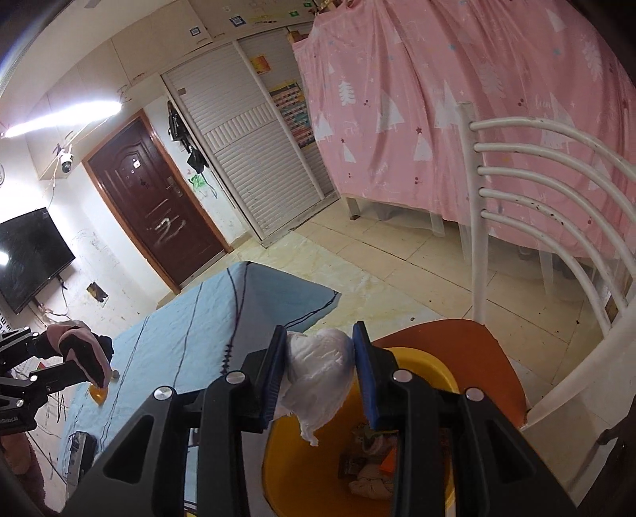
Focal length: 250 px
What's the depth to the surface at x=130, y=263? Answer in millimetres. Close to 2193 millimeters.
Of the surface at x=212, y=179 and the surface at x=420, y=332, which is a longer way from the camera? The surface at x=212, y=179 is further away.
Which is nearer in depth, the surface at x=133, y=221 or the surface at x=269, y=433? the surface at x=269, y=433
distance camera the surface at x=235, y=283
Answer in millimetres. Estimated at 322 millimeters.
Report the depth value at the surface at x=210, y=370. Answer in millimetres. Around 208 millimeters.
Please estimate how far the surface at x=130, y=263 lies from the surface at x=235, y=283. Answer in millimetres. About 2786 millimeters.
